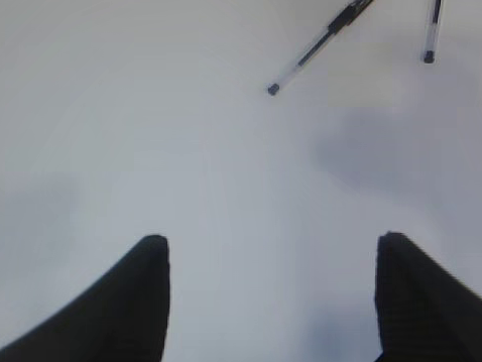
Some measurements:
Operator: How far am I from the pen at pixel x=356, y=8, measured at the fingertips, in centimetres? No need to be exact. Write numbers in words.
Robot: thirty-eight centimetres
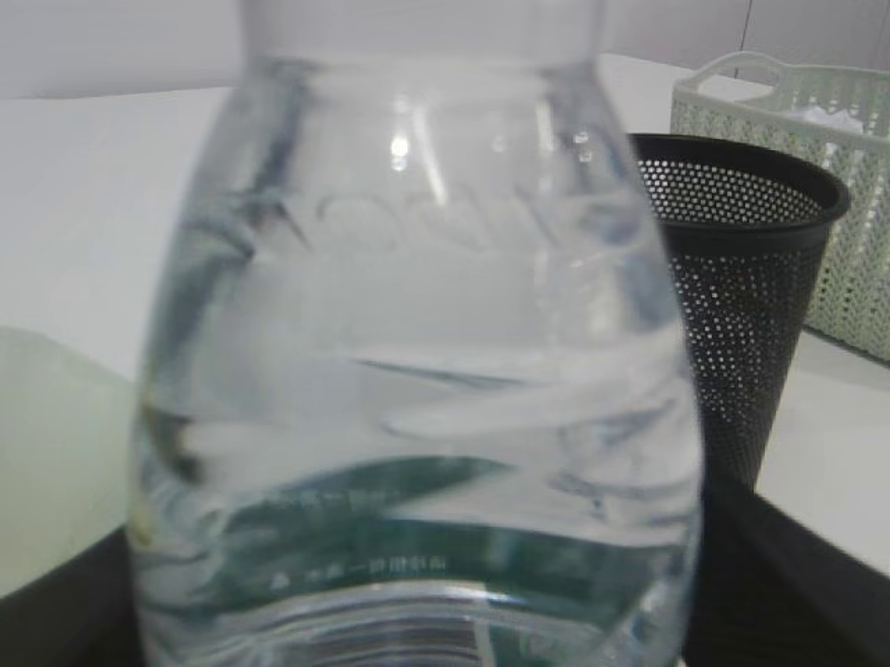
Operator: How far am I from the basket at pixel x=851, y=295, measured at the fingertips, in centimetres? No need to be exact. Write numbers in words.
Robot: twenty-five centimetres
